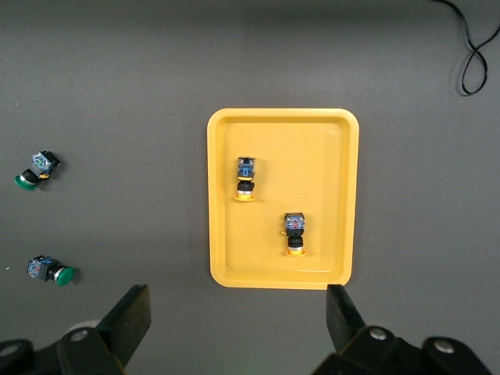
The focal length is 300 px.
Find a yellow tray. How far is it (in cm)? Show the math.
Position in the image: (302, 148)
Endpoints: (282, 108), (282, 287)
Span in the image = 287 - 108 = 179 px
Actual span ~ 33.2 cm
Depth = focal length * actual span / span in the image = 300 * 33.2 / 179 = 55.6 cm
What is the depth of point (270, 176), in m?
0.57
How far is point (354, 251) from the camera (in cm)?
58.4
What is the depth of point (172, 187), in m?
0.59
